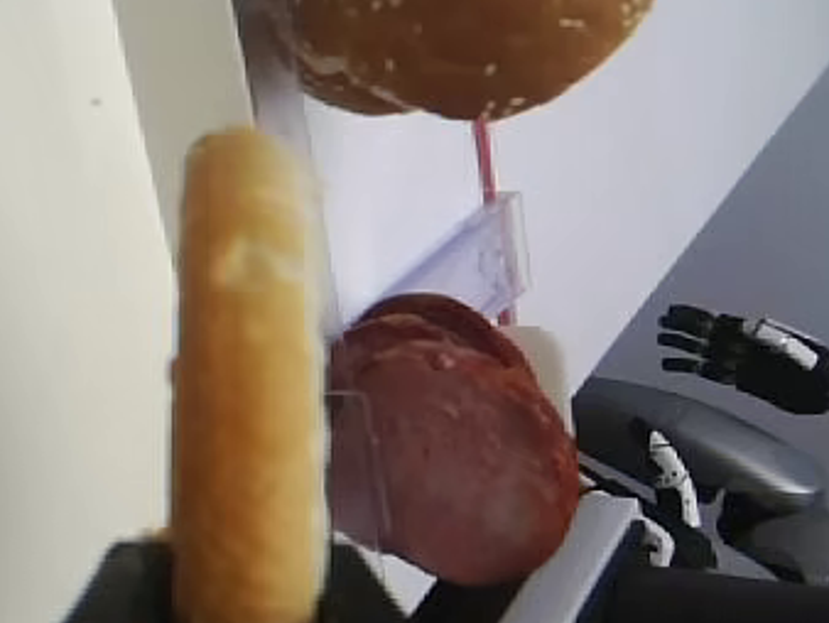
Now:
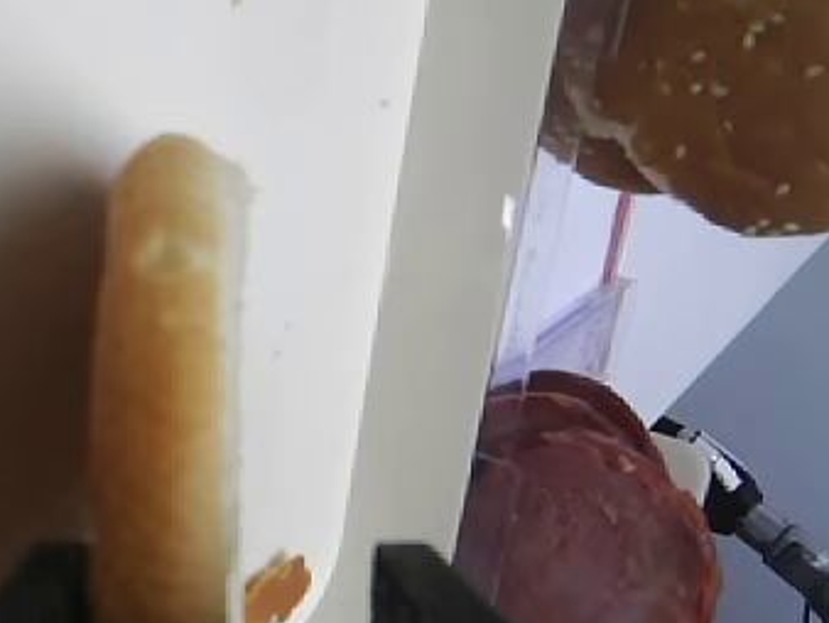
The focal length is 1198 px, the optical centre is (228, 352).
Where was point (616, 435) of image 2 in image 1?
[449, 338]
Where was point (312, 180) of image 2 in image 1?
[33, 190]
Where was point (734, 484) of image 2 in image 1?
[812, 361]
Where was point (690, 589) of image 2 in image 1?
[543, 459]
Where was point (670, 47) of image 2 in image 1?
out of view
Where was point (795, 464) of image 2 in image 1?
out of view
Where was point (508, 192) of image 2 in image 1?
hidden
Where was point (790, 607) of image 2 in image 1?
out of view
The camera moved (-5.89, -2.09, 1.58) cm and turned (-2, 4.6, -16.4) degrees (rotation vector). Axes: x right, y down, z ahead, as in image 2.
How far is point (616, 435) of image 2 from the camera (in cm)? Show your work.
Match in image 1: (449, 338)
Lens distortion: small
With the camera's turn undone = (449, 338) rotated by (2, -4.6, 16.4) degrees = (353, 346)
Disparity in x = 353 - 616 = -263 px
Pixels from centre = 353 - 228 = 125 px
Depth = (focal length * move right - pixels from centre * move ahead) / disparity = (1198 * (-5.89) - 125 * 1.58) / (-263) = (-7056.22 - 197.5) / (-263) = -7253.72 / (-263) = 27.6 cm
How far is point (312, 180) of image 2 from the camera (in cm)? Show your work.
Match in image 1: (33, 190)
Lens distortion: small
With the camera's turn undone = (33, 190) rotated by (2, -4.6, 16.4) degrees = (-6, 82)
Disparity in x = -6 - 312 = -318 px
Pixels from centre = -6 - 228 = -234 px
Depth = (focal length * move right - pixels from centre * move ahead) / disparity = (1198 * (-5.89) - (-234) * 1.58) / (-318) = (-7056.22 - (-369.72)) / (-318) = -6686.5 / (-318) = 21.0 cm
